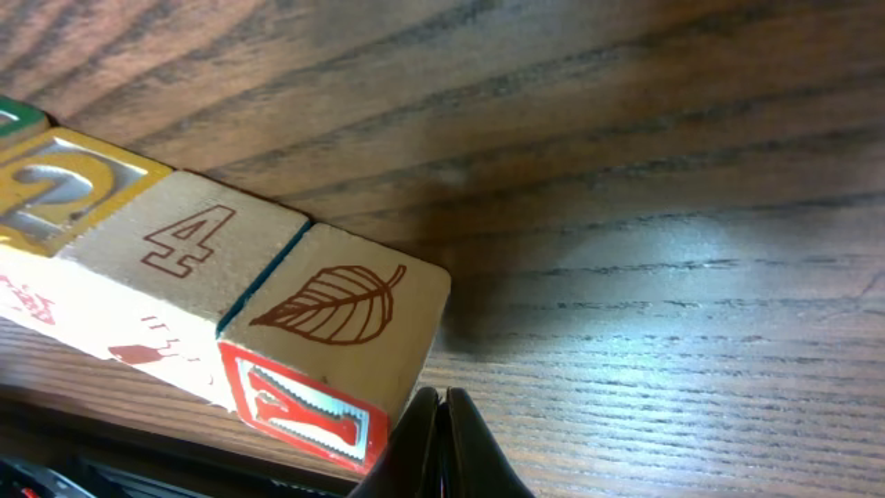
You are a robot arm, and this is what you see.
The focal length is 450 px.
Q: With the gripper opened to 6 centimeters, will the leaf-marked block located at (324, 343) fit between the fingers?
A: yep
